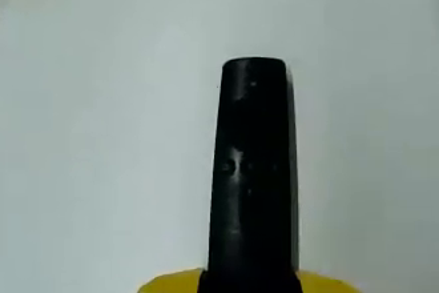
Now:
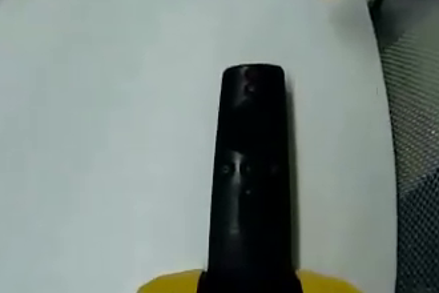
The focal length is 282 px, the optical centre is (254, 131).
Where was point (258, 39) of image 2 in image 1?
[392, 33]
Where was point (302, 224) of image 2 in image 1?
out of view
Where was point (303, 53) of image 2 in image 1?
[431, 49]
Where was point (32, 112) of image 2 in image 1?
[136, 120]
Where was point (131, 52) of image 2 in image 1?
[265, 41]
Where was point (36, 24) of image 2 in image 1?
[87, 11]
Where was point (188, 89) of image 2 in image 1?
[355, 83]
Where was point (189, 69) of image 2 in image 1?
[346, 62]
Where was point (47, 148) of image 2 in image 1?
[188, 165]
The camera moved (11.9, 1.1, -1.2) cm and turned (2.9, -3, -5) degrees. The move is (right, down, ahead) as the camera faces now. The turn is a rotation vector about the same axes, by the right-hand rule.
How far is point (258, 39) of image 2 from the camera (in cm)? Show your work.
In image 1: (392, 33)
Lens distortion: too large to triangulate
Depth ≈ 19.8 cm
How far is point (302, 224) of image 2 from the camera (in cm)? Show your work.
In image 1: out of view, so can't triangulate
Depth ≈ 13.7 cm
